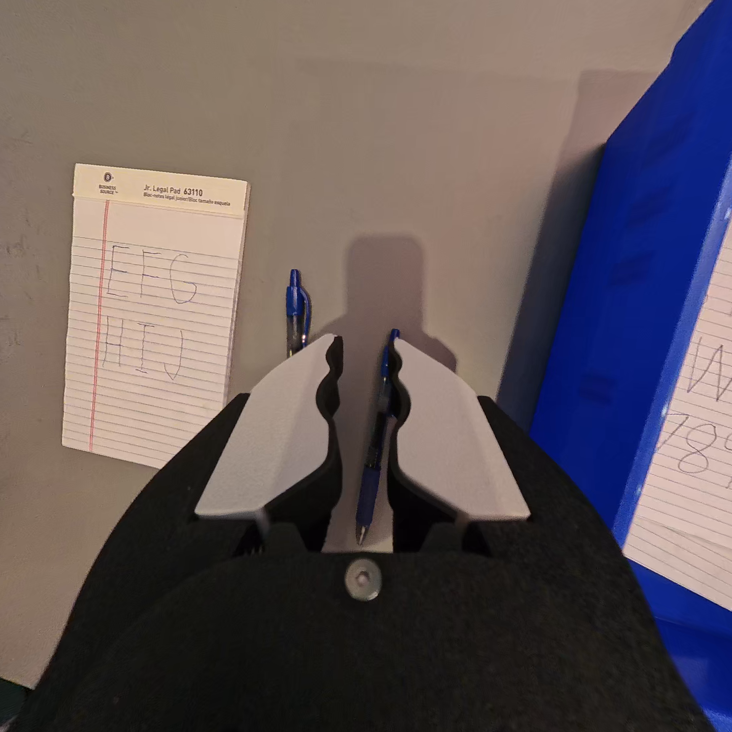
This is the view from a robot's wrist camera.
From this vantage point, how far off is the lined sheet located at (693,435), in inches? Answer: About 6.8 in
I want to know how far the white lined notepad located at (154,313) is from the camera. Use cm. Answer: About 21.4 cm
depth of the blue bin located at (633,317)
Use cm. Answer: About 10.6 cm
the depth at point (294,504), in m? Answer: About 0.065 m
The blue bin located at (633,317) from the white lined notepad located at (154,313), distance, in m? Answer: About 0.264 m
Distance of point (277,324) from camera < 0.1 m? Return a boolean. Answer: False
